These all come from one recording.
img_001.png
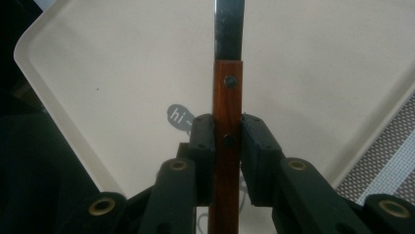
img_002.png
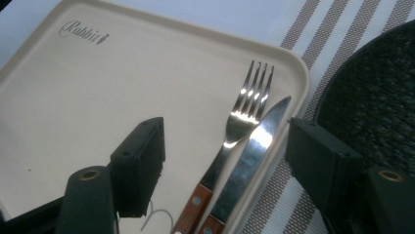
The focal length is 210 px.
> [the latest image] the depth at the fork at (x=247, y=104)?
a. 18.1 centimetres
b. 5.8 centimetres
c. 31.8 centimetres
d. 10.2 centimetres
a
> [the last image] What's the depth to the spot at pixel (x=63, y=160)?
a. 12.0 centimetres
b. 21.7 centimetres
b
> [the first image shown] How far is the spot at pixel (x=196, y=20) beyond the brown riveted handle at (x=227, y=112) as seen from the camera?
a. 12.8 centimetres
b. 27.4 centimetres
a
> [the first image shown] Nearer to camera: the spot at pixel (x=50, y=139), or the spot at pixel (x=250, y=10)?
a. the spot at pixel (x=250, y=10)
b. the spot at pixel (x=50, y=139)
a
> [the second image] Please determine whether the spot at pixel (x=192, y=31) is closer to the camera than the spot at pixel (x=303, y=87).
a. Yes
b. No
b
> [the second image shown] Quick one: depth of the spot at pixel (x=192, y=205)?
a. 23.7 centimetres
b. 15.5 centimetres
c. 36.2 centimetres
b
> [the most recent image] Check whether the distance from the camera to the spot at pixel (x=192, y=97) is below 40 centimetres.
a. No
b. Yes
b
